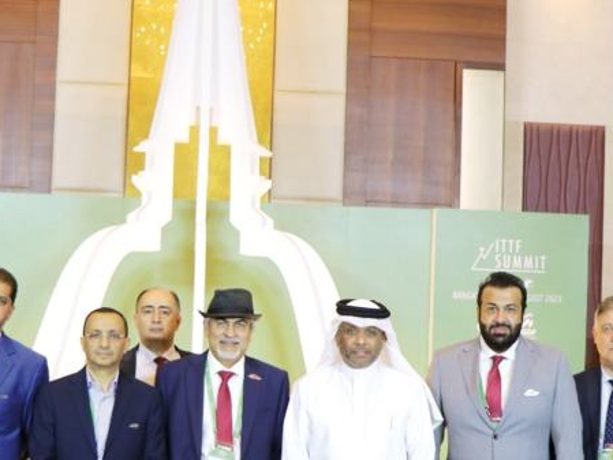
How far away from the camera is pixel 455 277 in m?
6.87

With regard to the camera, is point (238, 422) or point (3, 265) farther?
point (3, 265)

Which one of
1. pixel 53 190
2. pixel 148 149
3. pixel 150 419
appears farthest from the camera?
pixel 53 190

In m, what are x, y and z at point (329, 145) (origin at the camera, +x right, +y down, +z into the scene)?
(0.14, -0.52, 7.92)

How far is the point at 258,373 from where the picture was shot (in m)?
4.05

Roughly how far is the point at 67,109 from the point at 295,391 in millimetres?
4316

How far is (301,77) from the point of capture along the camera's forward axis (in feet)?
26.1

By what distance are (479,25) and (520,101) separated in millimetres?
652

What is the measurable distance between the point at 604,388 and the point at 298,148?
3.93 metres

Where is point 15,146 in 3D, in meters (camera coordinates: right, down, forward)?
(-1.78, -0.51, 7.76)

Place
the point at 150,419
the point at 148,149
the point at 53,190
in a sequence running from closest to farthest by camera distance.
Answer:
the point at 150,419 < the point at 148,149 < the point at 53,190

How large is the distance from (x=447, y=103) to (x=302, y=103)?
891 millimetres

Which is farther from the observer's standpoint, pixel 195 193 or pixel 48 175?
pixel 48 175

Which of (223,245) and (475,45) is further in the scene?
(475,45)

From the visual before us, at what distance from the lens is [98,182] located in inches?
306

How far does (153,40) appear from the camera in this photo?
7.85 m

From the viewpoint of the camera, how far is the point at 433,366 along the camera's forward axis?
14.0ft

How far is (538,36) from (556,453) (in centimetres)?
483

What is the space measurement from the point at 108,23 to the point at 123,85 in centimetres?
39

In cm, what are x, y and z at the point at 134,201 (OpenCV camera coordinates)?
(-91, -15, 678)

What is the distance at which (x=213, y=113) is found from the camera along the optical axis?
19.3 feet

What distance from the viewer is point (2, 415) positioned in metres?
3.99

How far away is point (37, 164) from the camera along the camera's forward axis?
774 centimetres
